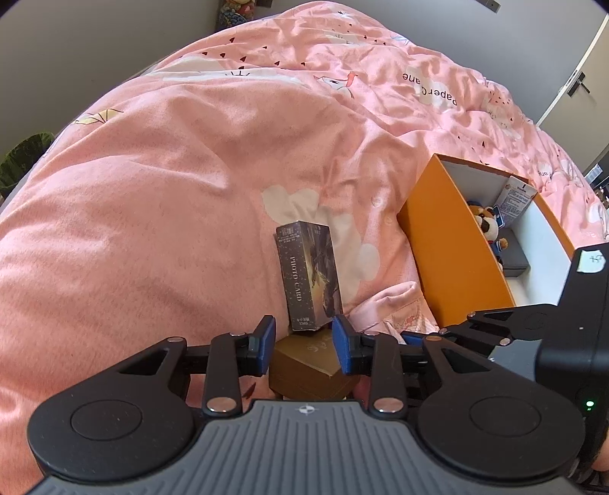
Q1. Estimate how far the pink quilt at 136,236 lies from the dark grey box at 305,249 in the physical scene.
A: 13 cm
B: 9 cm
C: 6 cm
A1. A

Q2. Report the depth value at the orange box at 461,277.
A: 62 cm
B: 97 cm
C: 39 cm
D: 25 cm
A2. D

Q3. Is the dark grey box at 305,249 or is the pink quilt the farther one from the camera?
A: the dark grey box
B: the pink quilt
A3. A

